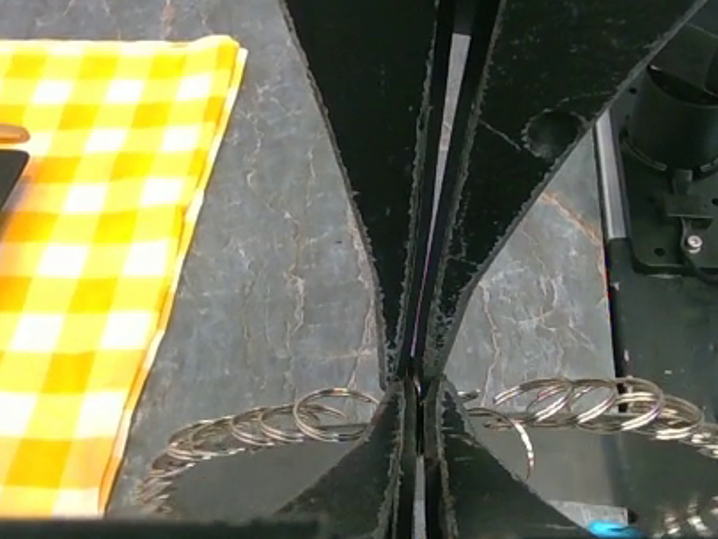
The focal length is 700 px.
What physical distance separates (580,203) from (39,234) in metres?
0.34

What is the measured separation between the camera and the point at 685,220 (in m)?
0.39

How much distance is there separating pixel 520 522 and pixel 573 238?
0.36 m

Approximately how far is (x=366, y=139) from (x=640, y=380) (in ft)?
0.96

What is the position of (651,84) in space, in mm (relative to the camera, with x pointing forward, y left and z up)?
(391, -169, 107)

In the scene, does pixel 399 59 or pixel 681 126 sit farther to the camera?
pixel 681 126

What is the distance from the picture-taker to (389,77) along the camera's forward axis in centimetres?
9.0

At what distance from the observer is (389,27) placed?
0.268 ft

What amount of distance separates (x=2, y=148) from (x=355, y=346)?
0.26m

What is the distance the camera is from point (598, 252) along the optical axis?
0.41m

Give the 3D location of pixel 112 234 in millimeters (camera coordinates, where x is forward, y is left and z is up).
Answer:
(440, 149, 20)

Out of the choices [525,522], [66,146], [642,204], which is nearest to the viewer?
[525,522]

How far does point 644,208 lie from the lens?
0.41 m

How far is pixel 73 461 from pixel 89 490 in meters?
0.02

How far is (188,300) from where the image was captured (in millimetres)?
414

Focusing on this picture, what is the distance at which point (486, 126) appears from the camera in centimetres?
9.4

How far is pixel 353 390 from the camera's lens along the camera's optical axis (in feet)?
1.19

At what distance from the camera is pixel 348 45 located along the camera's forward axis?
86mm

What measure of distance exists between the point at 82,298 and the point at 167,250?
5.4 centimetres

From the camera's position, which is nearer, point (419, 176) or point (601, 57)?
point (601, 57)

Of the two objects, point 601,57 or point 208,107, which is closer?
point 601,57

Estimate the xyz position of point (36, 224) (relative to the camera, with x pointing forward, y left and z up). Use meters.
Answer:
(0.452, 0.198, 0.027)

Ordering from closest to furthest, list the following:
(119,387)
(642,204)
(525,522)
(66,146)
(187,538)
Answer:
(187,538) → (525,522) → (119,387) → (642,204) → (66,146)
